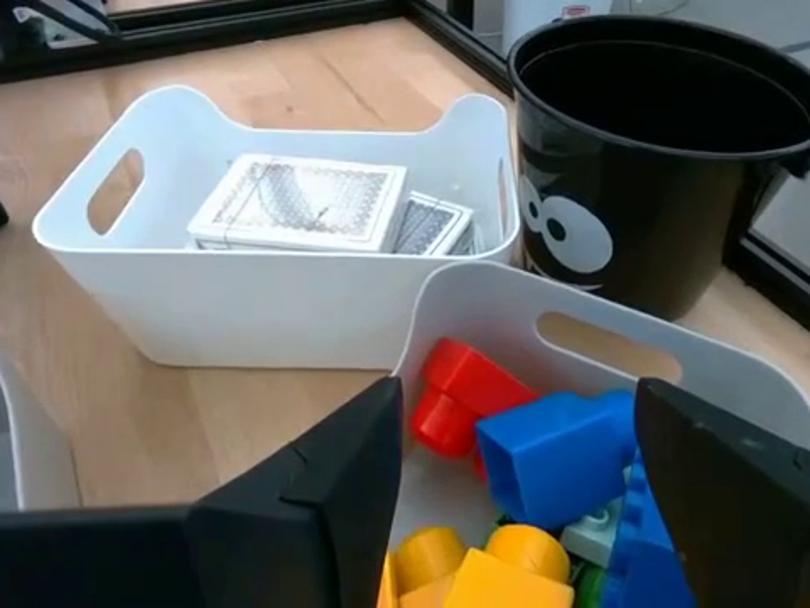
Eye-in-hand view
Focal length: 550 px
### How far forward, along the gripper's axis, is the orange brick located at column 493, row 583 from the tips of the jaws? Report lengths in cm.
1.1 cm

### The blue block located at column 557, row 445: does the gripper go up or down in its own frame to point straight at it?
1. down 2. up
1.

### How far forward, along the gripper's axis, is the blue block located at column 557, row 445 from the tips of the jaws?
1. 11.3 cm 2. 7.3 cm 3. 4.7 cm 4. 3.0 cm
3.

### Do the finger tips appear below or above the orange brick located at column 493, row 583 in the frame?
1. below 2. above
2.

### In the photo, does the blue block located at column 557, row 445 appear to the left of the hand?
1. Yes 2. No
2.

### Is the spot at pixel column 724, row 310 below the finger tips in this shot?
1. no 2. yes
1.

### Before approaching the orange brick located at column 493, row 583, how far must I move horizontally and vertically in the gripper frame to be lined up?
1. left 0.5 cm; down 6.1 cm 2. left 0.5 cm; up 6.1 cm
1.

